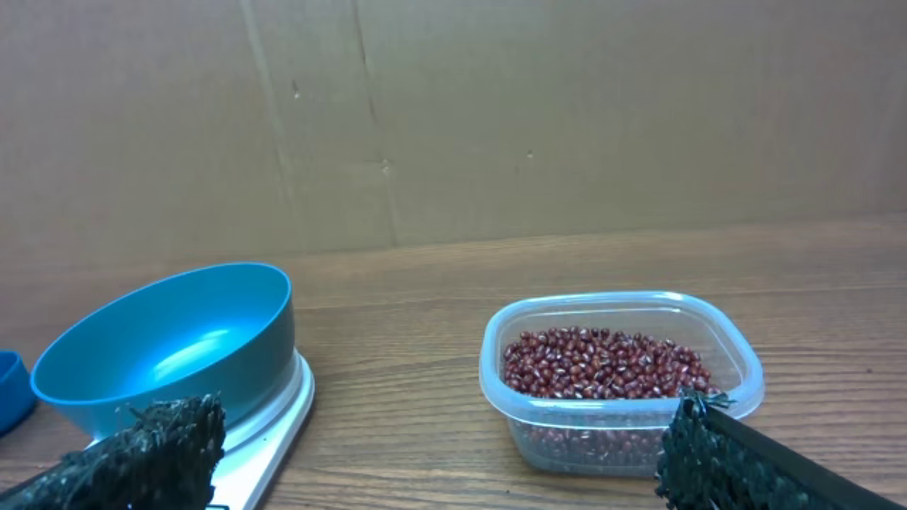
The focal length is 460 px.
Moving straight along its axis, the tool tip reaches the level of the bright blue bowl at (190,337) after 258 millimeters.
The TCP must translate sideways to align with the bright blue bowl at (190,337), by 228 millimeters left.
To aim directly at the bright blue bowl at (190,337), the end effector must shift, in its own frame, down.
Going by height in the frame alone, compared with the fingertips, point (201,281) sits higher.
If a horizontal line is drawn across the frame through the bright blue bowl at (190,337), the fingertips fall below it.
